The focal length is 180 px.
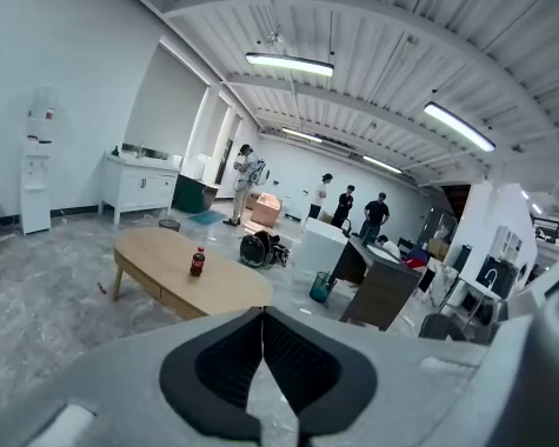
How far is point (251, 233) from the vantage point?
10.756 feet

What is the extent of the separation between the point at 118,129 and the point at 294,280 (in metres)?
2.99

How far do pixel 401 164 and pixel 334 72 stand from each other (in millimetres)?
3370

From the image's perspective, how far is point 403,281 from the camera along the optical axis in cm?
127.6

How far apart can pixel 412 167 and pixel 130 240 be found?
19.688 ft

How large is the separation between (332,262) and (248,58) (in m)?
3.09

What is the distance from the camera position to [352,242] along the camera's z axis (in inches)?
73.21

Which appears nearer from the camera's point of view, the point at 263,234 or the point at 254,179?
the point at 263,234

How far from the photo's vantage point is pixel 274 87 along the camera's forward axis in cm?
281.8

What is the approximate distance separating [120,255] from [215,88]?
3.77m

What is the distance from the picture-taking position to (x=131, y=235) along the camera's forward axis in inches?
35.75

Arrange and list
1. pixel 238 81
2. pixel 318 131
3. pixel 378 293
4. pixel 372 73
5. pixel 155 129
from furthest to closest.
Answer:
pixel 318 131, pixel 238 81, pixel 155 129, pixel 372 73, pixel 378 293

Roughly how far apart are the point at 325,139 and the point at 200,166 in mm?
3522

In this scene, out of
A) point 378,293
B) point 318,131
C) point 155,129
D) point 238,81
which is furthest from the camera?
point 318,131

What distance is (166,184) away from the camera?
89.44 inches

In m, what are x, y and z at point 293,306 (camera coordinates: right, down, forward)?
(0.145, 0.810, 1.650)

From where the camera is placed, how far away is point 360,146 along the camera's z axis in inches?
169.69

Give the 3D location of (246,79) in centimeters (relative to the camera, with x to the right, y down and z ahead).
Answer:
(-59.4, -283.1, 287.2)

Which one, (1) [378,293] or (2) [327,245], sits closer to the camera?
(1) [378,293]

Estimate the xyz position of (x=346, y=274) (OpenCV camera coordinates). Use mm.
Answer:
(823, 624, 2086)

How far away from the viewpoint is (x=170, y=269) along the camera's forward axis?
2.631ft

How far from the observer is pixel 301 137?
16.273 feet

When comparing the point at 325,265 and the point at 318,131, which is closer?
the point at 325,265
